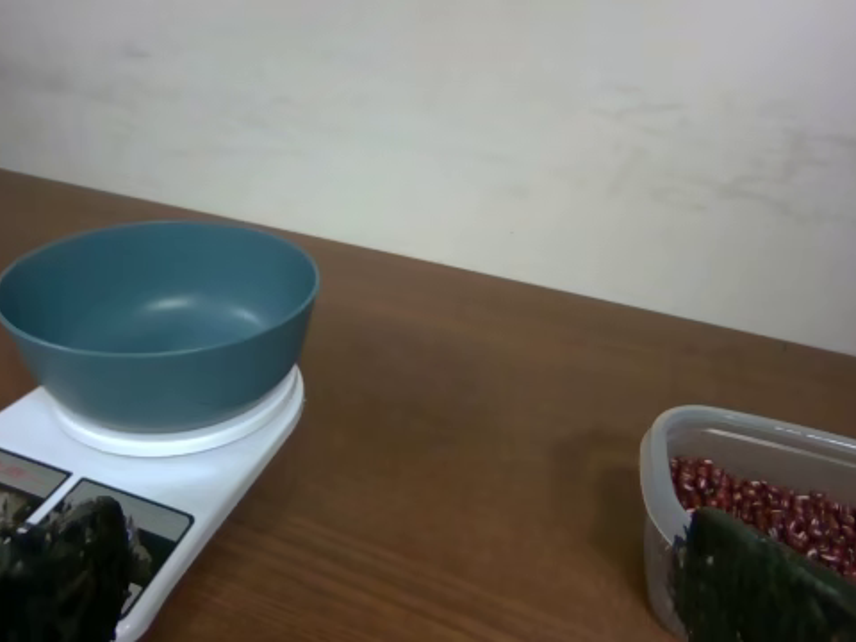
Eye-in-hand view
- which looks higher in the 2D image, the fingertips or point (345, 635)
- In the 2D image, the fingertips appear higher than point (345, 635).
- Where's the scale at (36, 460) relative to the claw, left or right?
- The answer is left.
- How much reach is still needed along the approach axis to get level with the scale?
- I'd say 17.1 cm.
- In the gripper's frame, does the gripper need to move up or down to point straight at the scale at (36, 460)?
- The gripper should go down.
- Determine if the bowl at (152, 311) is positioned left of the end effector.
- Yes.
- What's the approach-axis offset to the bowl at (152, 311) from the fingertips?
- 28.7 cm ahead.
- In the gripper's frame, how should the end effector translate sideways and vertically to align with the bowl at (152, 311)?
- Move 17.8 cm to the left and 8.7 cm down.
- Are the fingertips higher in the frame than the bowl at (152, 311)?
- No.
